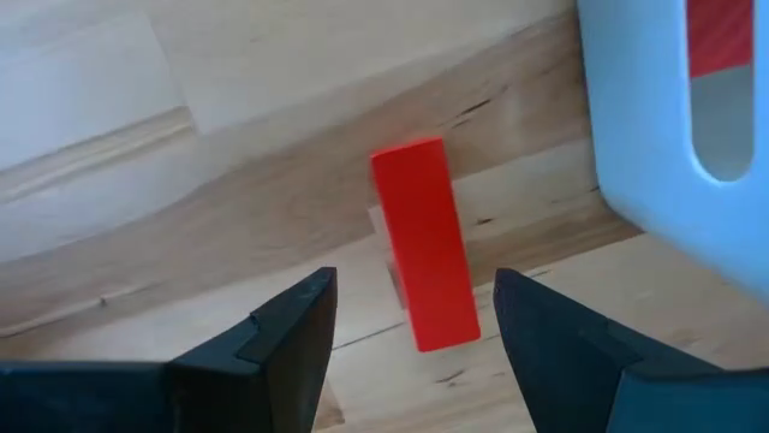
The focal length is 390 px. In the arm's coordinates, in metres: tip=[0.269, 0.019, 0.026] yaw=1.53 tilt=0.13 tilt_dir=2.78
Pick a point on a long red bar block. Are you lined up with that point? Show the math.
Long red bar block: at (412, 179)
Spot straight below the gripper: (412, 254)
Offset right in the image ≈ -0.001 m
Offset up in the image ≈ 0.027 m
Image right, in the arm's axes = (cos(yaw), sin(yaw)) = (cos(1.53), sin(1.53)) = (0.041, 0.999)
Image up, in the arm's axes = (-sin(yaw), cos(yaw)) = (-0.999, 0.041)
Move = offset right · image right + offset up · image up = -0.001 · (0.041, 0.999) + 0.027 · (-0.999, 0.041) = (-0.027, 0.000) m
Target = tip + move = (0.269, 0.019) + (-0.027, 0.000) = (0.242, 0.019) m
Distance to move = √((-0.027)² + 0.000²) = 0.027 m
Lined up (within 0.02 m)? 0.027 ≥ 0.02, so no
